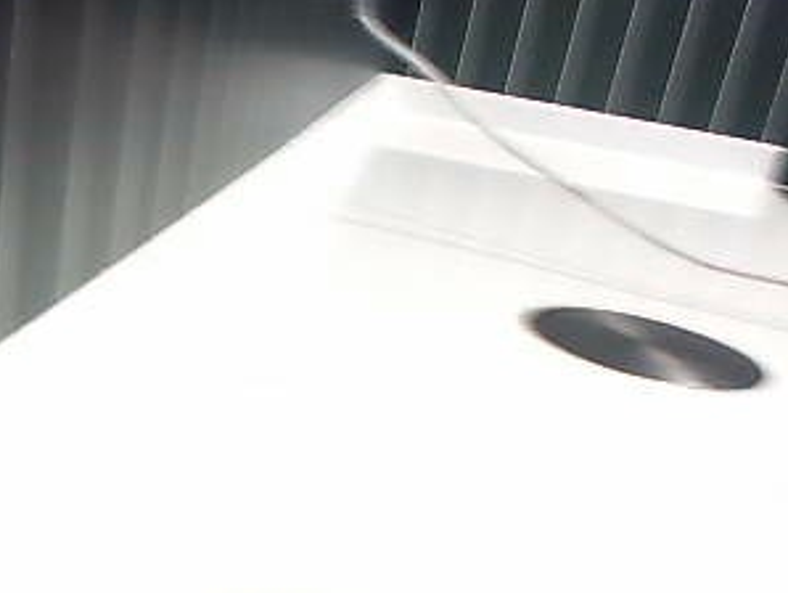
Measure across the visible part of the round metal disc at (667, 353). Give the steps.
True size ≈ 16.3 cm
Opposite edges: (527, 318), (763, 377)
Size in the image = √((763 - 527)² + (377 - 318)²) = 243 px
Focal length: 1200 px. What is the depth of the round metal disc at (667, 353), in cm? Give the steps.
Distance from the camera = focal length × true size / size in the image = 1200 × 16.3 / 243 = 80.5 cm
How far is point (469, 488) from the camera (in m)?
0.564
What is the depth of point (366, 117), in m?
1.469
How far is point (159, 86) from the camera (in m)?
0.614
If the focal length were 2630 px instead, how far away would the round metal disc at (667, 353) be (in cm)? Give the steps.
Distance from the camera = focal length × true size / size in the image = 2630 × 16.3 / 243 = 176.4 cm
